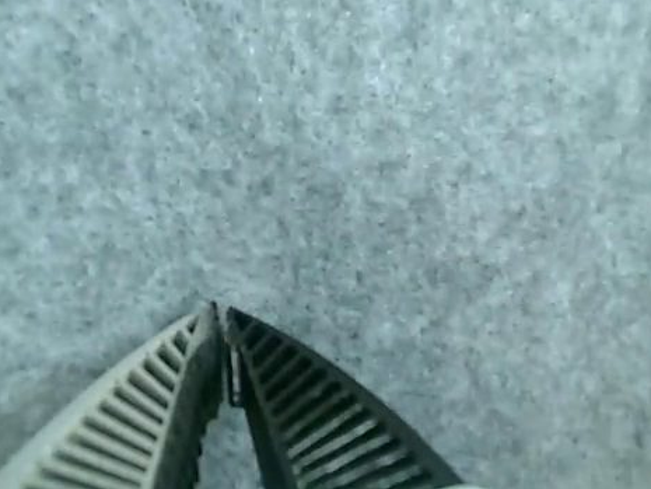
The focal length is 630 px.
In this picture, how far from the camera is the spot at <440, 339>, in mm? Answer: 165 millimeters
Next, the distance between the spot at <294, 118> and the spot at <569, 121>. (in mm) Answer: 76 millimeters
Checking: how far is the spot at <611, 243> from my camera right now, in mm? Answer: 180 millimeters
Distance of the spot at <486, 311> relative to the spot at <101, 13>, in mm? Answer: 117 millimeters
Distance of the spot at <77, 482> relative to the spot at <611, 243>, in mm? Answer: 149 millimeters
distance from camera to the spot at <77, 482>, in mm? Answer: 99 millimeters
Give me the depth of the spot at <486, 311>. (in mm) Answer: 169 millimeters
